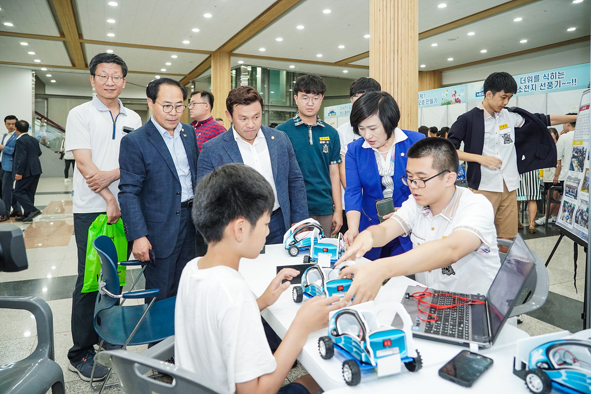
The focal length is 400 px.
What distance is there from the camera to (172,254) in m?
2.31

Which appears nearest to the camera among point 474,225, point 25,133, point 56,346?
point 474,225

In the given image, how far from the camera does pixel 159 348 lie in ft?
4.09

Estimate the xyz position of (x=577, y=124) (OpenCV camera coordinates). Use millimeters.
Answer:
(1798, -462, 2543)

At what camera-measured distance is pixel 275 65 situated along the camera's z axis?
1374 centimetres

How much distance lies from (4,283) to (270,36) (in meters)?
8.36

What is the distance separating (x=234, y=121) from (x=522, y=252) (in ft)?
5.60

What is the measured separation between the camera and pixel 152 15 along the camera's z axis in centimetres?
863

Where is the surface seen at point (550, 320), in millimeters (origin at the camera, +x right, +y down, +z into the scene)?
(1900, 921, 2975)

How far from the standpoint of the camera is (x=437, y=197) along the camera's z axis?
1670 millimetres

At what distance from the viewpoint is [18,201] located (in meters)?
7.07

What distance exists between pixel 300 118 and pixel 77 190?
1548 mm

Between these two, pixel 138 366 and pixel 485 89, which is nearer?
pixel 138 366

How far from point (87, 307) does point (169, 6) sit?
24.4 feet

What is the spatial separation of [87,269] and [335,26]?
8.92 m

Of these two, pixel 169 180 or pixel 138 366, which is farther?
pixel 169 180

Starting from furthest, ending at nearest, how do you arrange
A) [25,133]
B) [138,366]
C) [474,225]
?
[25,133] → [474,225] → [138,366]

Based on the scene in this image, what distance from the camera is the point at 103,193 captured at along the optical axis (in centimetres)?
233

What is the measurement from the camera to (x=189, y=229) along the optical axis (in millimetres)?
2375

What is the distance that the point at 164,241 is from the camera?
2.25 m

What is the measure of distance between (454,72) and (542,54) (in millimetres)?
3228

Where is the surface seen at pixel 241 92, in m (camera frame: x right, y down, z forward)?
(-0.31, -0.60, 2.29)

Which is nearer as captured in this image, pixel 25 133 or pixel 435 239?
pixel 435 239
